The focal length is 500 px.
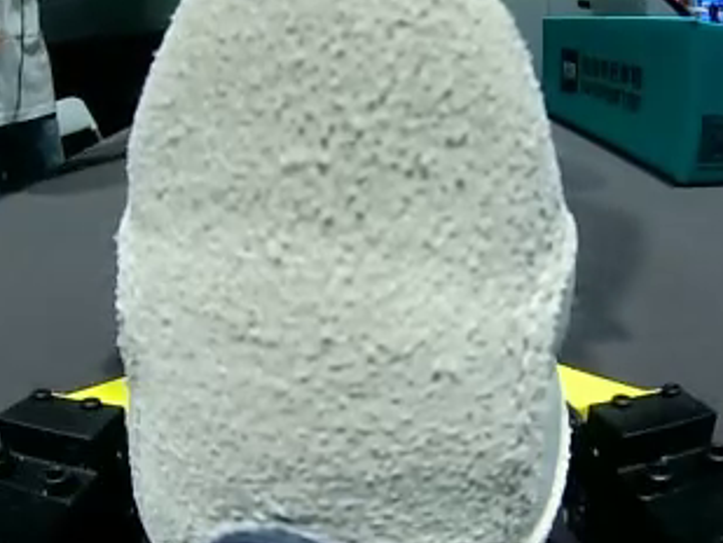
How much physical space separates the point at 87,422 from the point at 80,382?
0.11 metres

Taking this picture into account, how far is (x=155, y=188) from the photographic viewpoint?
0.06m

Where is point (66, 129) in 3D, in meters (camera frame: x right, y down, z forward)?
(-1.027, -0.456, 1.451)

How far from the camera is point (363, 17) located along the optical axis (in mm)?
54

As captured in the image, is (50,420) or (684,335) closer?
(50,420)

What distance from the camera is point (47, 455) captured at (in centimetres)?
6.8

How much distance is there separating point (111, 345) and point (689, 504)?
0.20 meters

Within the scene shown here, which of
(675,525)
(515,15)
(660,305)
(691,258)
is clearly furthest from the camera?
(515,15)

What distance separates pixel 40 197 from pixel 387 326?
0.43 metres

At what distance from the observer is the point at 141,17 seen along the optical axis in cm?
220.2

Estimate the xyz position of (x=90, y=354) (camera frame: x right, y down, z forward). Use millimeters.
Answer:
(-113, 39, 185)

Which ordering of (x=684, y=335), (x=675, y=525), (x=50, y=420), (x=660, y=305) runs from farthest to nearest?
(x=660, y=305)
(x=684, y=335)
(x=50, y=420)
(x=675, y=525)

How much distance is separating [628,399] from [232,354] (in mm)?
71

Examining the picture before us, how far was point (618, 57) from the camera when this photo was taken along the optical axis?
0.42 meters

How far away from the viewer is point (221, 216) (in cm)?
5.8

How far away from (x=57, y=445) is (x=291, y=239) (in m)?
0.06

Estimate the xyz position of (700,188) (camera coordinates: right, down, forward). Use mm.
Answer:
(294, -60, 353)

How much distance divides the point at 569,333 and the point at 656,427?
0.13 metres

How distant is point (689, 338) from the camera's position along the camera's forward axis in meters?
0.18

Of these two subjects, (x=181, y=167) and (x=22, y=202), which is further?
(x=22, y=202)

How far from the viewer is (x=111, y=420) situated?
0.08 metres

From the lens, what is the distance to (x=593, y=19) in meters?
0.46

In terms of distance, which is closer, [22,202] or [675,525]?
[675,525]
